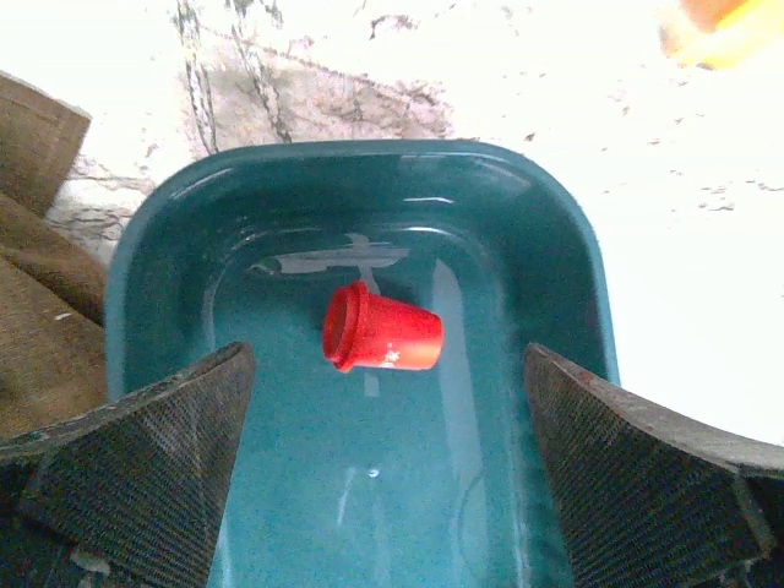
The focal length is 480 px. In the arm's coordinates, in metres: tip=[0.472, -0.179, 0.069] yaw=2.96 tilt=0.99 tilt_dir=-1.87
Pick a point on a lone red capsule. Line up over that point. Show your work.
Lone red capsule: at (382, 328)
Where the gripper would land: (359, 352)
Error right in the picture ≈ 0.010 m
Error up in the picture ≈ 0.009 m
Picture right, in the arm's axes = (cos(yaw), sin(yaw)) = (cos(2.96), sin(2.96)) = (-0.984, 0.181)
Picture up, in the arm's axes = (-sin(yaw), cos(yaw)) = (-0.181, -0.984)
Move = error right · picture right + error up · picture up = 0.010 · (-0.984, 0.181) + 0.009 · (-0.181, -0.984) = (-0.011, -0.007) m
Goal = tip + move = (0.472, -0.179) + (-0.011, -0.007) = (0.461, -0.186) m
Length of the move = √((-0.011)² + (-0.007)²) = 0.013 m
Lined up already (within 0.02 m)? 0.013 < 0.02, so yes
